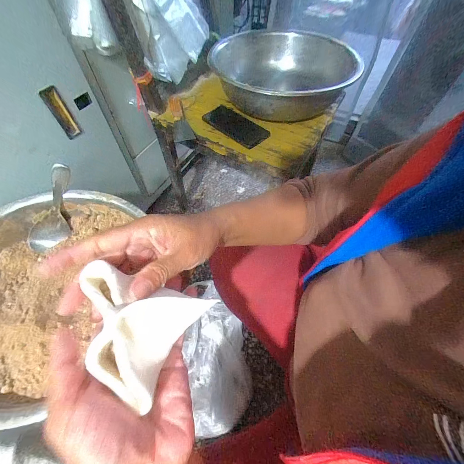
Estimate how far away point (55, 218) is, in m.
0.435
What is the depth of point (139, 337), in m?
0.166
